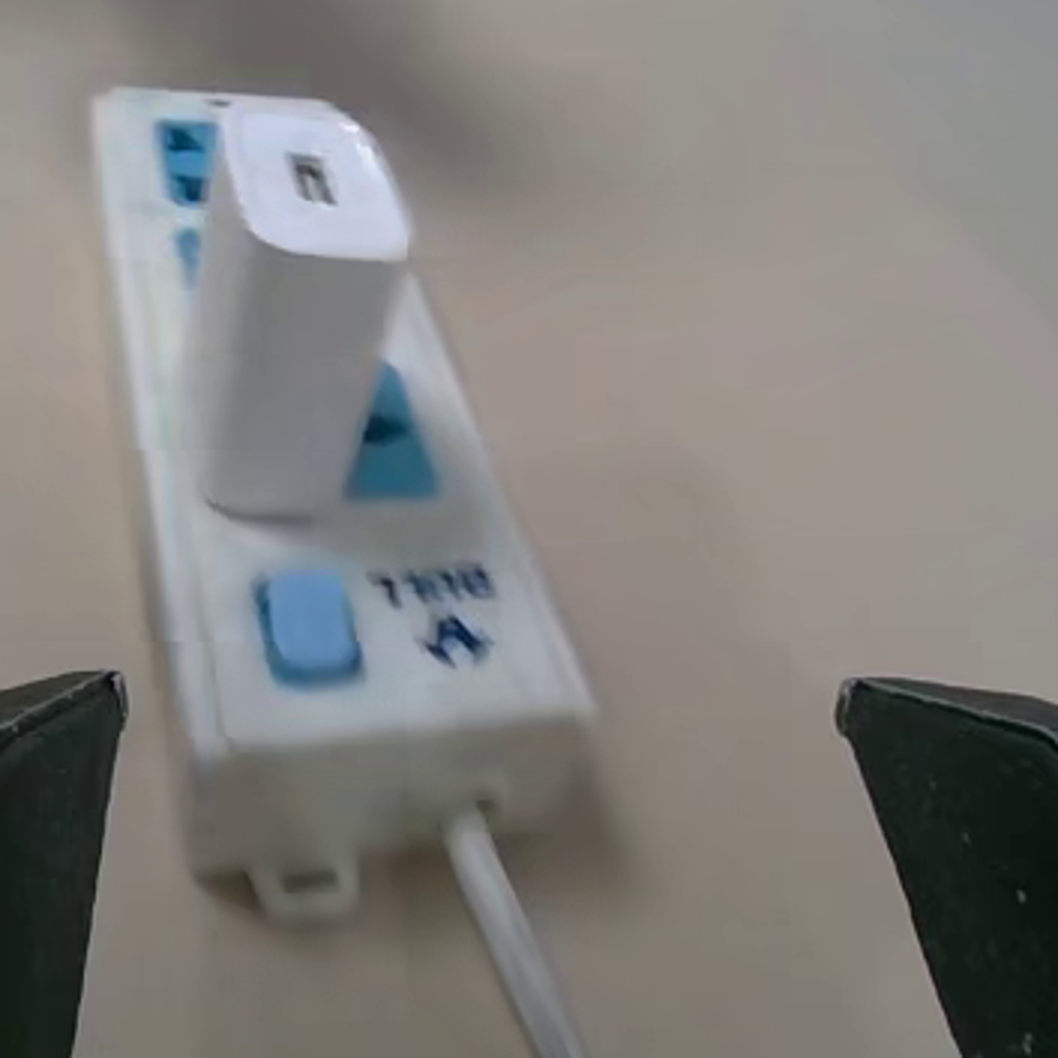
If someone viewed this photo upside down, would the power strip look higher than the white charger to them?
yes
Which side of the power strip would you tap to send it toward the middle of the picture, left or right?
left
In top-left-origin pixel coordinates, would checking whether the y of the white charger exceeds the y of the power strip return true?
no
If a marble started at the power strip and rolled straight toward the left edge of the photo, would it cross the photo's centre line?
no
